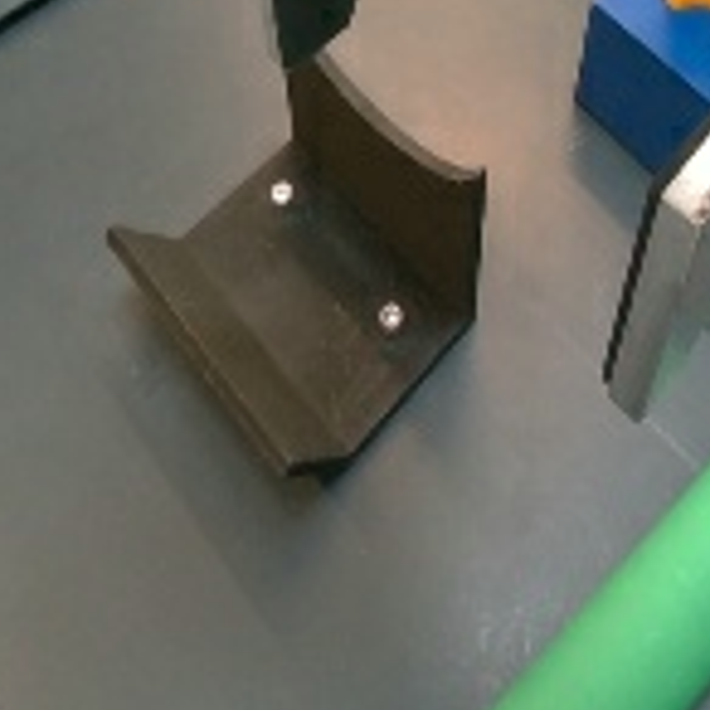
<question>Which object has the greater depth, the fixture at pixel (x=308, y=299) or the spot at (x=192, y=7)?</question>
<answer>the spot at (x=192, y=7)</answer>
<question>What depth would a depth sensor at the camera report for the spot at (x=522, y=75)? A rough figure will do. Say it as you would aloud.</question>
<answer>four hundred three millimetres</answer>
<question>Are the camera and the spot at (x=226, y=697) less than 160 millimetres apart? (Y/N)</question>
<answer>N</answer>
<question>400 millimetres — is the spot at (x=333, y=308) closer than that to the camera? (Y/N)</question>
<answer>Y</answer>
